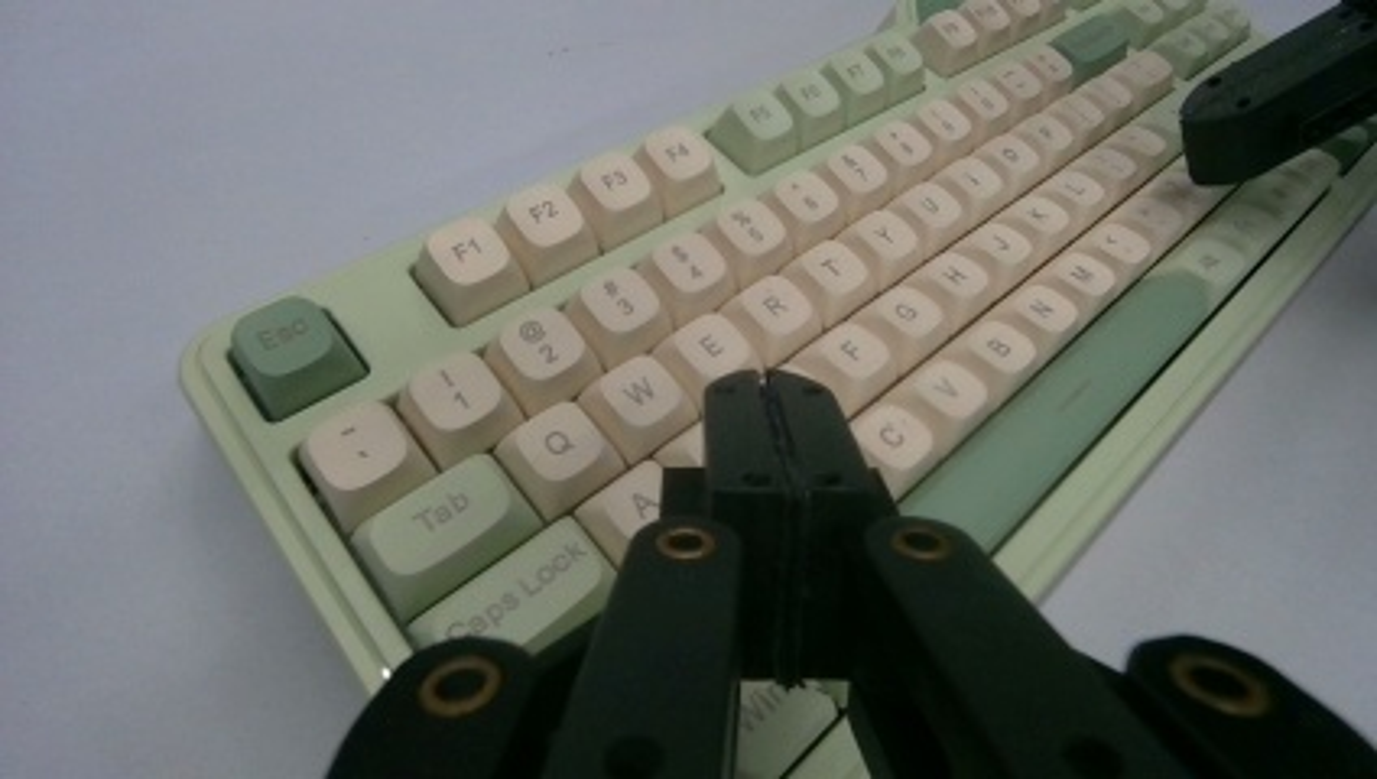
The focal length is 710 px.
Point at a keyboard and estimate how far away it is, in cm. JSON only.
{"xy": [920, 228], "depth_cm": 17.6}
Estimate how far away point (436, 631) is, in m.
0.11
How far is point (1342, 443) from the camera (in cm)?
18.7
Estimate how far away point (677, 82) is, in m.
0.25
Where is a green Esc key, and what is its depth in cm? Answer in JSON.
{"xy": [300, 365], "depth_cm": 12.6}
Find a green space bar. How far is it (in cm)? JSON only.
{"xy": [982, 491], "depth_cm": 13.6}
